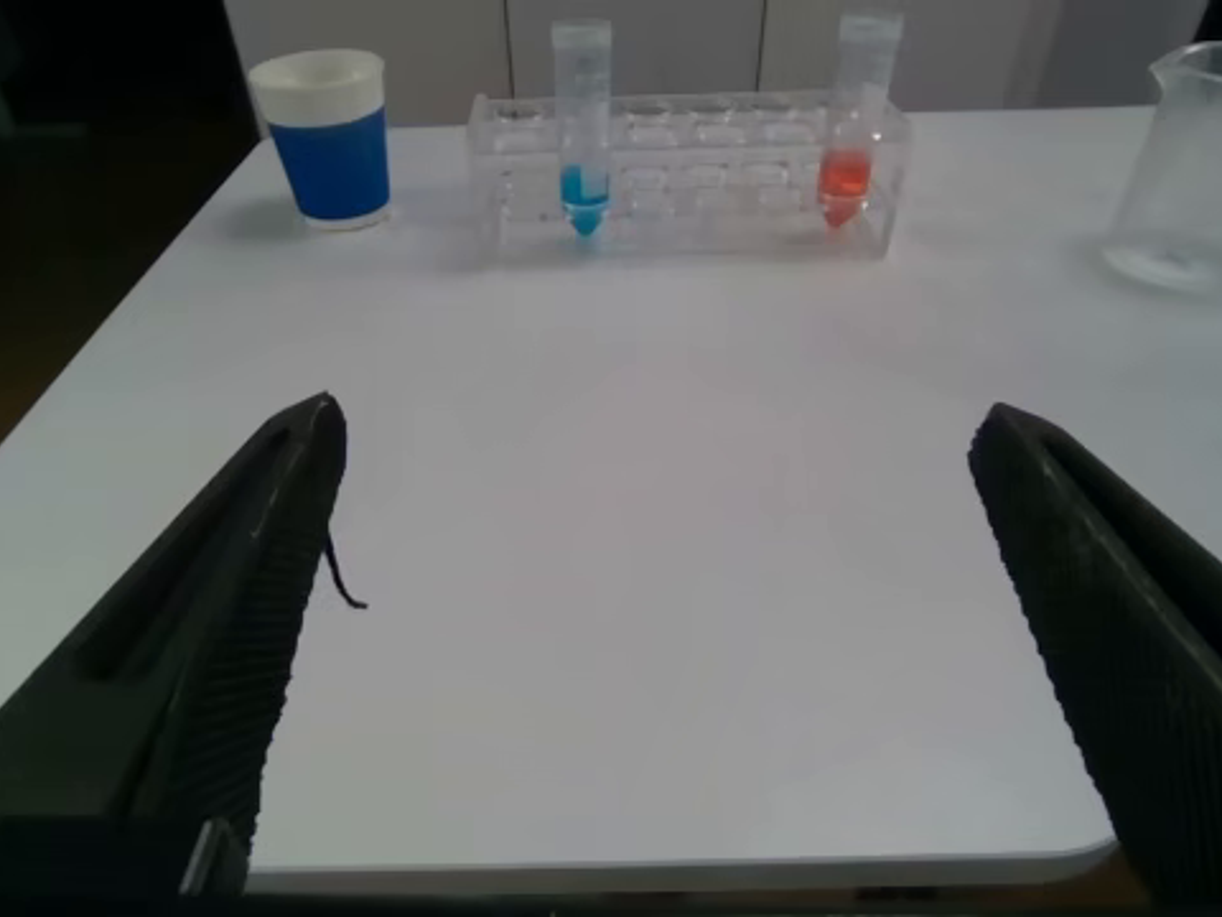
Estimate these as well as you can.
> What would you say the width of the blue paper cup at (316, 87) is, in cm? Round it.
Something like 6 centimeters.
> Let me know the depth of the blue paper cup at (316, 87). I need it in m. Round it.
About 0.46 meters from the camera.
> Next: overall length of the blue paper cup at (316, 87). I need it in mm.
I'd say 107 millimeters.
